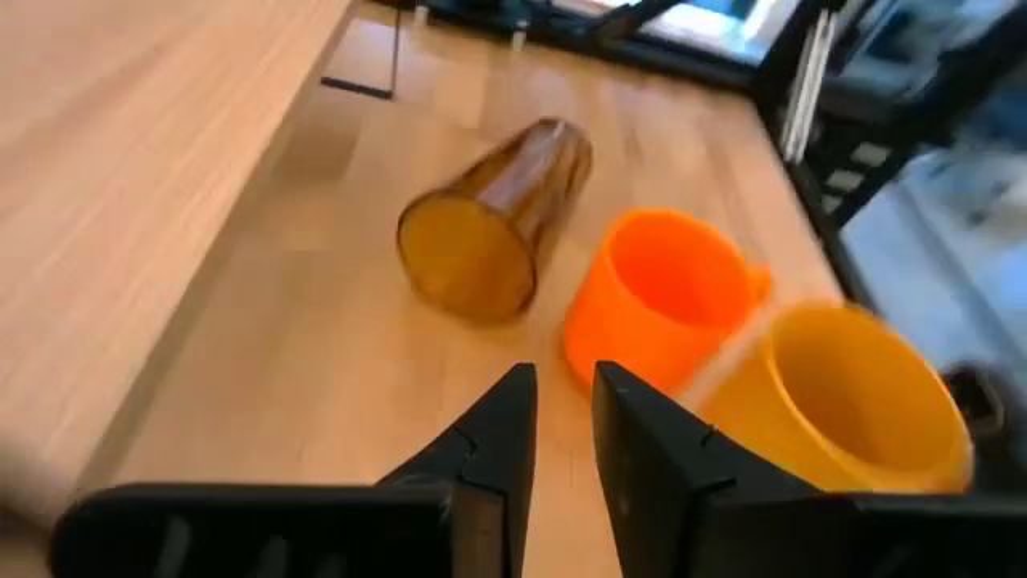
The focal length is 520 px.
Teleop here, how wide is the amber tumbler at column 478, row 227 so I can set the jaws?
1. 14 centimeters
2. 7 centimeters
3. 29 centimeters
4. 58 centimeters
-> 2
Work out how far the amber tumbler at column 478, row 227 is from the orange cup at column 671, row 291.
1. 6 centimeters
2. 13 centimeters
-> 2
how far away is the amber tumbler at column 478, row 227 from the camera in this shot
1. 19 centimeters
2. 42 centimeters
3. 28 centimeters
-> 3
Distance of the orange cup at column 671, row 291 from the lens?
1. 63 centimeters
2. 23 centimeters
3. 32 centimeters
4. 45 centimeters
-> 3
